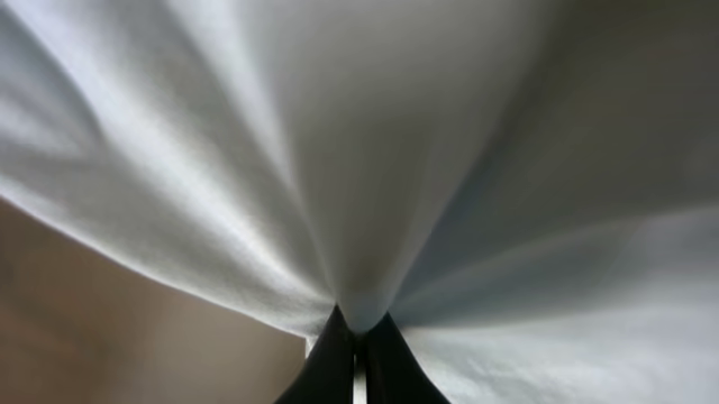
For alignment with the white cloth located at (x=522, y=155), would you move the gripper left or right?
right
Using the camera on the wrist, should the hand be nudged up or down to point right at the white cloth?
up
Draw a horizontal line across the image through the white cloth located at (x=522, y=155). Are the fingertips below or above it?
below
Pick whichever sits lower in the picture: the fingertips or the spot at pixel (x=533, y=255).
the fingertips
